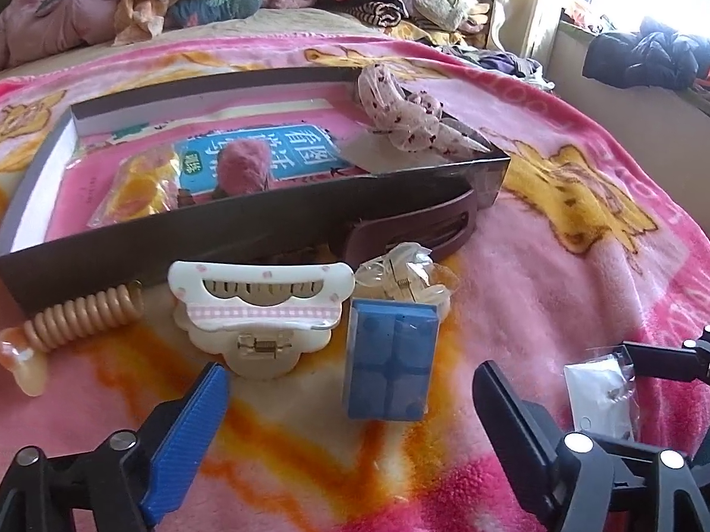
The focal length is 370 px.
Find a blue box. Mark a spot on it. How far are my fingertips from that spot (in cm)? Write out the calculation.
Where the fingertips would meet: at (347, 369), depth ≈ 13.1 cm
Blue box: at (389, 359), depth ≈ 12.1 cm
Forward = object depth - fingertip depth = 12.1 - 13.1 = -1.0 cm
Right of the fingertips ≈ 1.4 cm
Down from the fingertips ≈ -0.6 cm
Total distance = √(forward² + right² + down²) = √((-1.0)² + 1.4² + (-0.6)²) = 1.8 cm
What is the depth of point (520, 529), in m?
0.103
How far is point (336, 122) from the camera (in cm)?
30.9
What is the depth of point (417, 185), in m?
0.188
